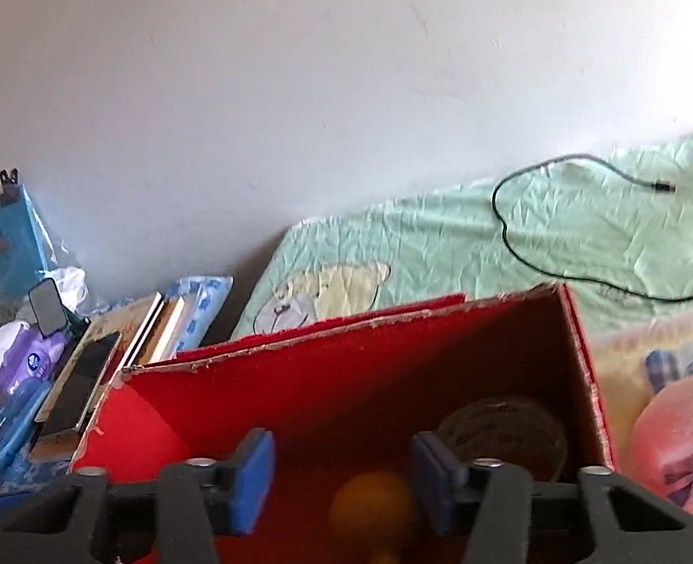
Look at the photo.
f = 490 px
distance from camera to pixel (x=268, y=253) (m)?
0.776
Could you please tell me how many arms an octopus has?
An octopus has eight arms.
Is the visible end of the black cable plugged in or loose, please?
Loose, not plugged in
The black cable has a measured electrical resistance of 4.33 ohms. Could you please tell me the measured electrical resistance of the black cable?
4.33 ohms
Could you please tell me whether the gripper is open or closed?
The gripper is open.
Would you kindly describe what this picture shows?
A gripper is positioned over a red box holding a round orange object and a clear round object, with a black cable on a pale green sheet behind it and assorted items to the left.
